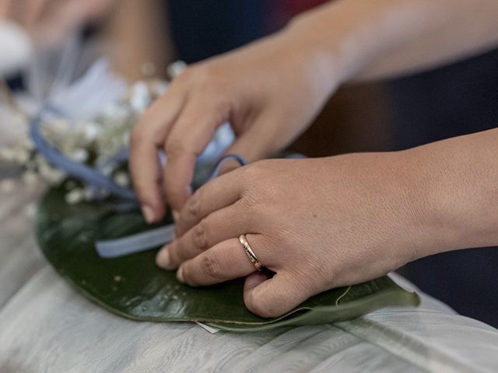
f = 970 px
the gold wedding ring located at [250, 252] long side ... 2.0 centimetres.
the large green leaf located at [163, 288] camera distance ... 52.0 centimetres.
